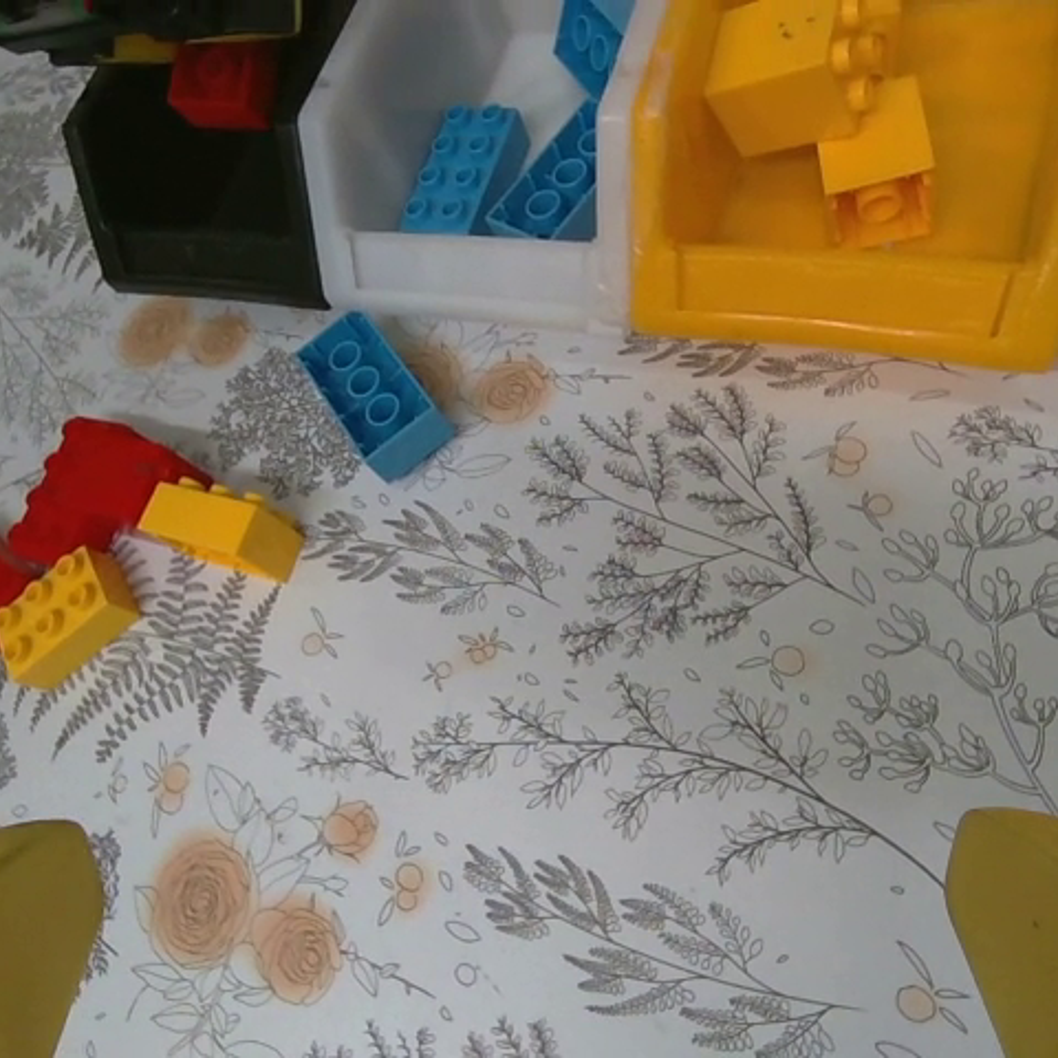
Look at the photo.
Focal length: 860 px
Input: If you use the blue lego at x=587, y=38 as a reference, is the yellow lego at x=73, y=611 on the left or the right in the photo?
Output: left
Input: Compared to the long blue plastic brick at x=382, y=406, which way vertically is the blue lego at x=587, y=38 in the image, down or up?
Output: up
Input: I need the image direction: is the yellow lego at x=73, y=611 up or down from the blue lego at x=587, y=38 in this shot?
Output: down
